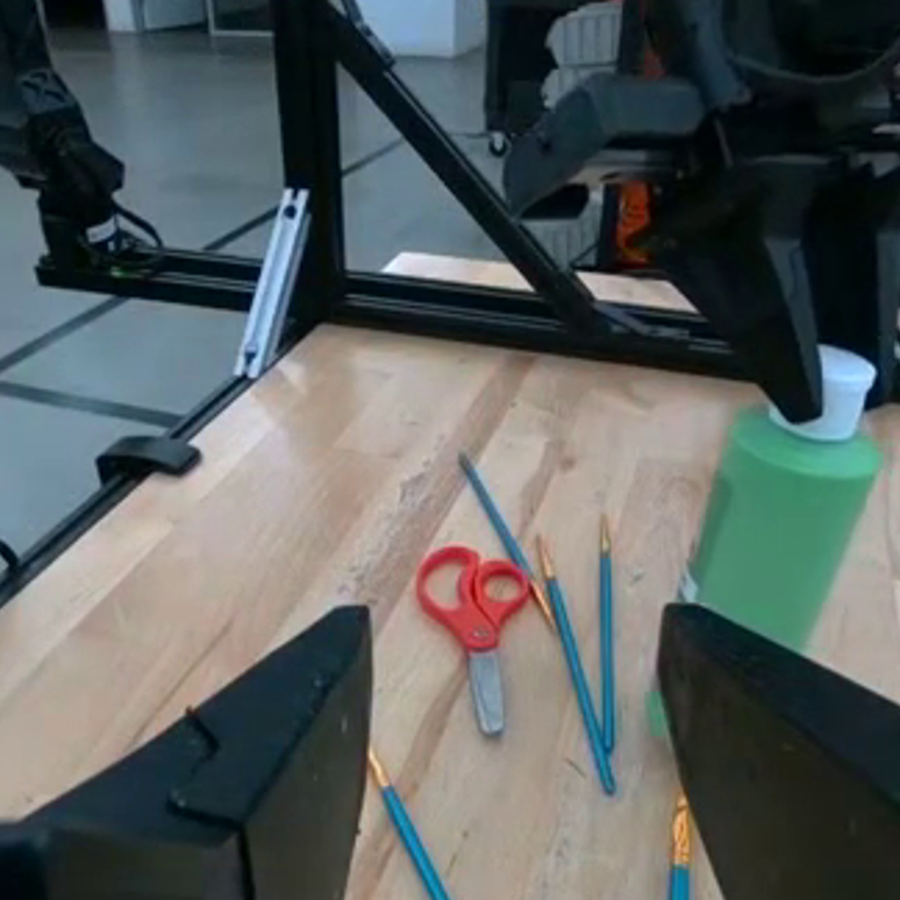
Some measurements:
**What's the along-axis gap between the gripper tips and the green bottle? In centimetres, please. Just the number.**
16.8

